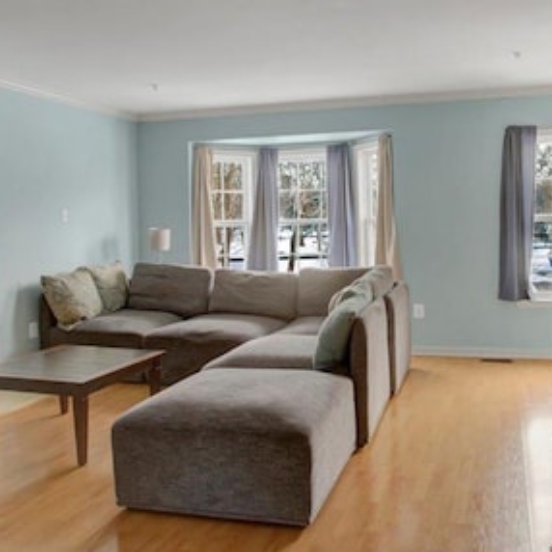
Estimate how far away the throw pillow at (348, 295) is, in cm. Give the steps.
Endpoints: (326, 311), (373, 285)
True size ~ 33.4 cm
Size in pixels = sqrt((373 - 326)**2 + (311 - 285)**2) = 54 px
Focal length ~ 620 px
Distance = focal length * true size / size in pixels = 620 * 33.4 / 54 = 383.5 cm
